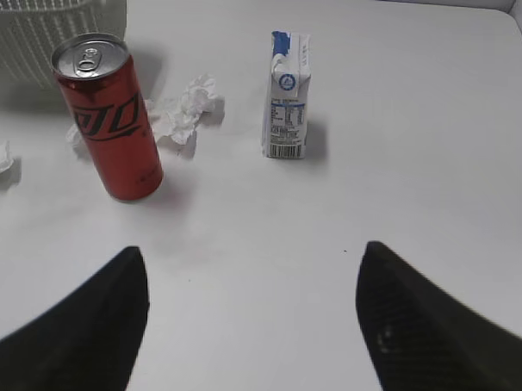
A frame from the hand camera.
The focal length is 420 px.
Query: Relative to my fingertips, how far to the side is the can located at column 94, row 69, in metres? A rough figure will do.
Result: 0.11 m left
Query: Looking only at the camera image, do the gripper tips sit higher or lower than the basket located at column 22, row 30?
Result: lower
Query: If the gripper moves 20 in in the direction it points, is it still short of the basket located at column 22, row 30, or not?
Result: nope
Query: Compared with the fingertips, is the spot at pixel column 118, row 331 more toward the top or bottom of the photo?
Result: bottom
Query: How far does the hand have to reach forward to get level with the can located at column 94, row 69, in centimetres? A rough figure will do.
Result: approx. 20 cm
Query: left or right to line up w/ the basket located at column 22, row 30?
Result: left
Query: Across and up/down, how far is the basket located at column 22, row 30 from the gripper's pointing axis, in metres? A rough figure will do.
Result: 0.20 m left, then 0.05 m up
